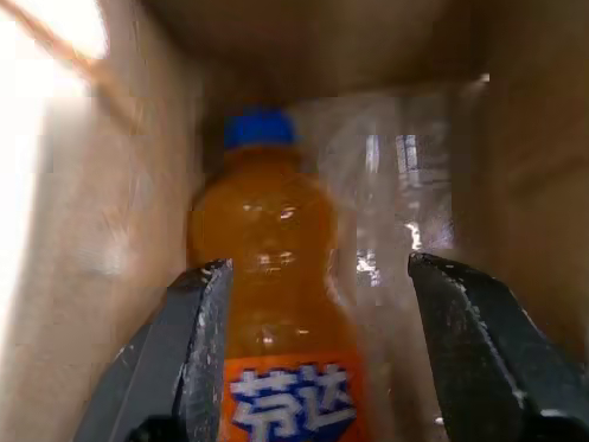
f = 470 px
Say the depth of the spot at pixel 523,313. In cm, please.
7.4 cm

how far away is the spot at pixel 426,247 from the camera in this shot
In cm, please.
13.4 cm

depth from camera for the spot at pixel 37,322
In cm, please.
7.4 cm

Camera-to-spot at pixel 45,431 range, in cm?
7.1 cm

Which one is more distant from the lens: the spot at pixel 349,358 or the spot at pixel 96,262?
the spot at pixel 349,358

camera to the spot at pixel 490,369 distance pls
In cm, please.
6.8 cm

